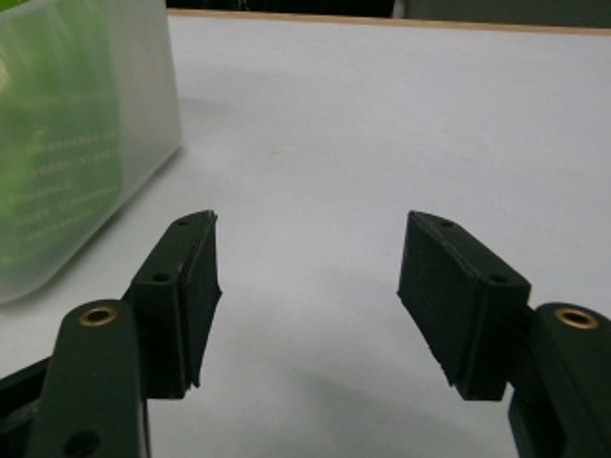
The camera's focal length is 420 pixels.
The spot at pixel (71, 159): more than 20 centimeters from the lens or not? No
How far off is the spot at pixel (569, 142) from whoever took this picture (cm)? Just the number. 21.9
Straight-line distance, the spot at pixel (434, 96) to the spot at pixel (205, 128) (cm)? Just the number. 13.9
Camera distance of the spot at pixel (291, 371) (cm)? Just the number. 12.9
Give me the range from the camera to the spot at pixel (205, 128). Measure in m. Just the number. 0.236
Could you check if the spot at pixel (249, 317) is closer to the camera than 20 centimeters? Yes
